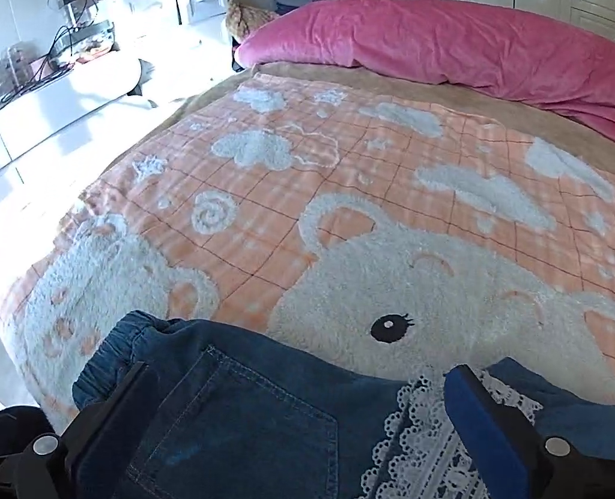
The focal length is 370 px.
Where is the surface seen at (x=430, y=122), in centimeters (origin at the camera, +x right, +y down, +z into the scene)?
(19.5, -20.2, 53.7)

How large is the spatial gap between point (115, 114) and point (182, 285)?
3.861 ft

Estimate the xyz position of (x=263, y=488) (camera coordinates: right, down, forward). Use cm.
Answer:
(-2.5, 13.7, 17.8)

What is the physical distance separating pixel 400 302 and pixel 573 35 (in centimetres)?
75.3

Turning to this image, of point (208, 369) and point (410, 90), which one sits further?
point (410, 90)

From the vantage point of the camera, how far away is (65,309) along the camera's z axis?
0.309 meters

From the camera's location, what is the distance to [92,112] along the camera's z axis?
1127 millimetres

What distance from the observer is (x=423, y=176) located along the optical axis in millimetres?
426

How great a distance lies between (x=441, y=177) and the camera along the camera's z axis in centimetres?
42.1

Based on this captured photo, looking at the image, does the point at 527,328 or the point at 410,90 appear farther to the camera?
the point at 410,90

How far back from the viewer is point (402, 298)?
0.297 m

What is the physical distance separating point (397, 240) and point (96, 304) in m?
0.301

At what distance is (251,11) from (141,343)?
1807 mm

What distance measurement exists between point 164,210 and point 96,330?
0.593ft

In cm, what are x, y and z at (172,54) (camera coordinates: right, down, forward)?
(-56.3, -82.7, 132.1)

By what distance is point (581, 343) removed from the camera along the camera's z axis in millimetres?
238

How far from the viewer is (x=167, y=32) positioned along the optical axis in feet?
4.149

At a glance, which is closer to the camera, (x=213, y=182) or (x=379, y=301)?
(x=379, y=301)

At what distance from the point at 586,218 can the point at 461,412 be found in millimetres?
386

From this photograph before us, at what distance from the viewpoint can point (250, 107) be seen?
629 mm

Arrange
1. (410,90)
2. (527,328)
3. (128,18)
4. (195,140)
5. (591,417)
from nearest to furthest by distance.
(591,417)
(527,328)
(195,140)
(410,90)
(128,18)

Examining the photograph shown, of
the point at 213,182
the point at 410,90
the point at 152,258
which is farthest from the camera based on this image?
the point at 410,90

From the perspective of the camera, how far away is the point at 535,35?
56.9cm
